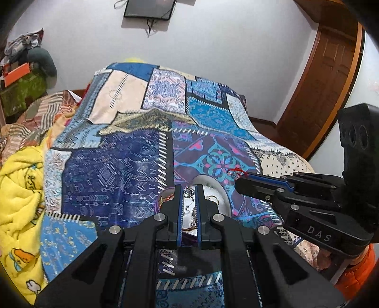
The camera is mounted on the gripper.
(1) Looking at this photo, is the surface at column 210, row 232 farther from the camera than the blue patchwork bedspread at column 113, row 166? (yes/no)
Solution: No
(2) Of the surface at column 213, row 140 and the surface at column 82, row 107, which has the smaller depth?
Solution: The surface at column 213, row 140
(3) closer to camera: the surface at column 176, row 180 or the surface at column 156, row 107?
Solution: The surface at column 176, row 180
